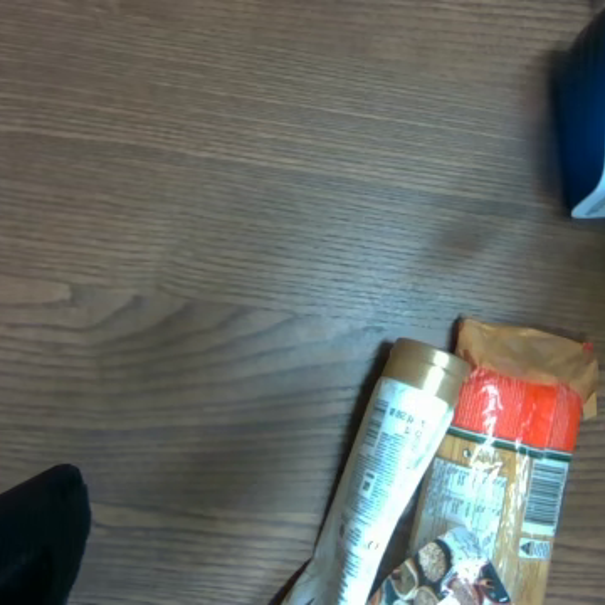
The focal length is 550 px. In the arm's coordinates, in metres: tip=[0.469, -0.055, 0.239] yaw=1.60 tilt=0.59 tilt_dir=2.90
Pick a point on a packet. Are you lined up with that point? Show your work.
Packet: pixel (493, 488)
Spot straight below the gripper: (295, 400)
Gap right in the image: about 0.113 m
Gap up in the image: about -0.048 m
Image right, in the arm's axes = (cos(yaw), sin(yaw)) = (cos(1.60), sin(1.60)) = (-0.029, 1.000)
Image up, in the arm's axes = (-sin(yaw), cos(yaw)) = (-1.000, -0.029)
Move = gap right * image right + gap up * image up = 0.113 * (-0.029, 1.000) + (-0.048) * (-1.000, -0.029) = (0.045, 0.114) m
Goal = tip + move = (0.469, -0.055) + (0.045, 0.114) = (0.514, 0.059) m
Distance to move = sqrt(0.045^2 + 0.114^2) = 0.123 m
Lined up (within 0.02 m)? 0.123 >= 0.02, so no
